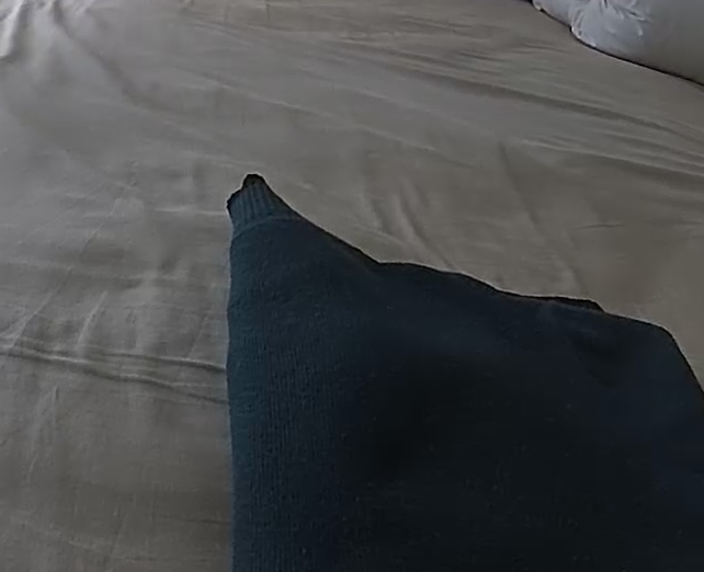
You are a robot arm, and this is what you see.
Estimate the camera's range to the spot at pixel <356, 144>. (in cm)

Looks like 56.9cm.

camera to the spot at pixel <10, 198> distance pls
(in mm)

Roughly 398mm from the viewpoint.

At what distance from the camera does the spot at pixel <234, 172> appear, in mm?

I'd estimate 480mm.

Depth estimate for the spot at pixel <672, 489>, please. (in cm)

It's roughly 27.1cm from the lens.

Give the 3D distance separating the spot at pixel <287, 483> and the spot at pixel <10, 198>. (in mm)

Straight line: 296mm.

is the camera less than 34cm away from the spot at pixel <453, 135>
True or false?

False

